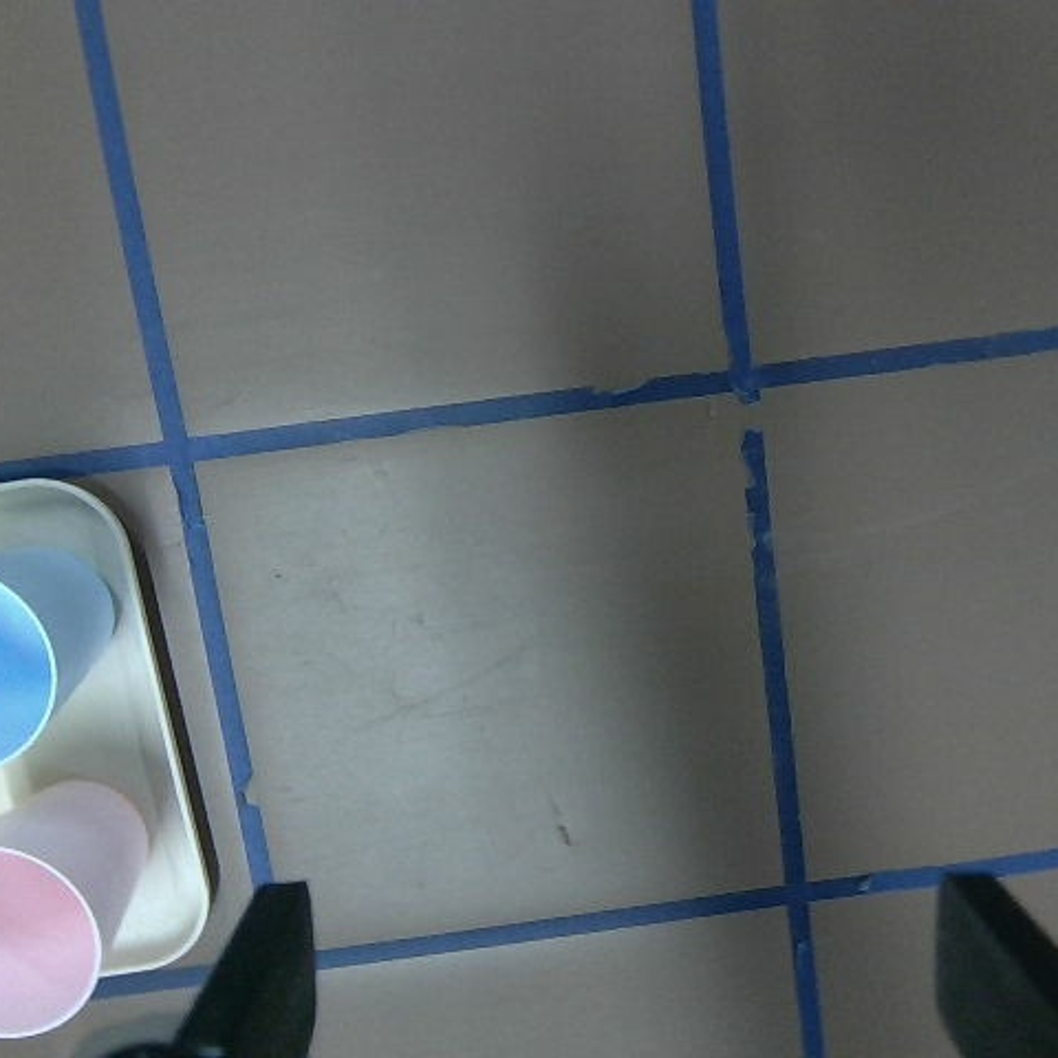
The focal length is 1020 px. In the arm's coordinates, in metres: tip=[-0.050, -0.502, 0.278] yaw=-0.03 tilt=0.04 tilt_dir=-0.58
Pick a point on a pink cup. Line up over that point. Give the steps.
Pink cup: pixel (1, 940)
Where the gripper would land: (549, 577)
Gap right in the image ≈ -0.211 m
Gap up in the image ≈ -0.120 m
Image right, in the arm's axes = (cos(yaw), sin(yaw)) = (cos(-0.03), sin(-0.03)) = (1.000, -0.030)
Image up, in the arm's axes = (-sin(yaw), cos(yaw)) = (0.030, 1.000)
Move = gap right * image right + gap up * image up = -0.211 * (1.000, -0.030) + (-0.120) * (0.030, 1.000) = (-0.215, -0.114) m
New position = tip + move = (-0.050, -0.502) + (-0.215, -0.114) = (-0.265, -0.616) m
Length of the move = sqrt((-0.215)^2 + (-0.114)^2) = 0.243 m
Lined up before moving (within 0.02 m)? 0.243 >= 0.02, so no
